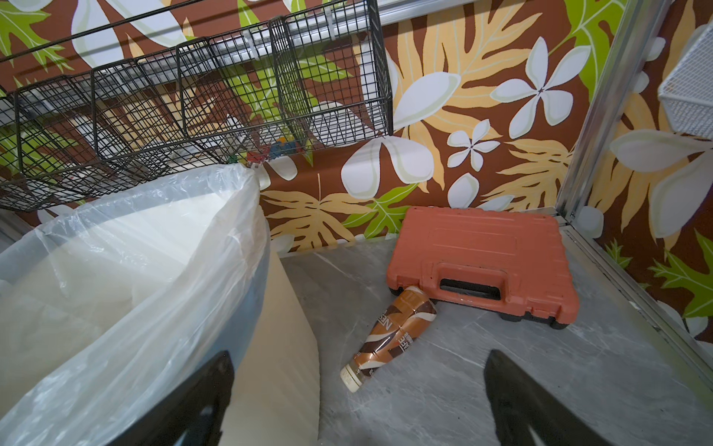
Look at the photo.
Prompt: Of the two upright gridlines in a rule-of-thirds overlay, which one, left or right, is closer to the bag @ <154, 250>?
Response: Left.

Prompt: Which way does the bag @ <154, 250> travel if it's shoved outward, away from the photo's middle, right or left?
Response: Left.

